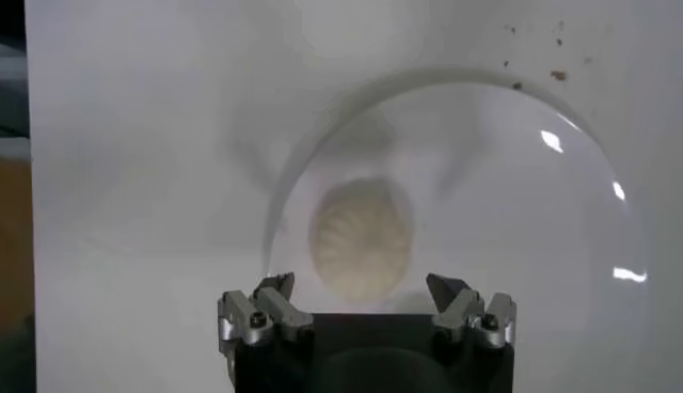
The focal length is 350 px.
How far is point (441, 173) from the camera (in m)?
0.297
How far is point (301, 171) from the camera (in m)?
0.293
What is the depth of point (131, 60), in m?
0.280
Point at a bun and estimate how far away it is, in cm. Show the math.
Pixel: (360, 237)
Opposite edges: (360, 178), (360, 301)
Apparent size = 301 − 178 = 123 px
True size ≈ 9.7 cm
Depth = focal length × true size / apparent size = 350 × 9.7 / 123 = 27.6 cm
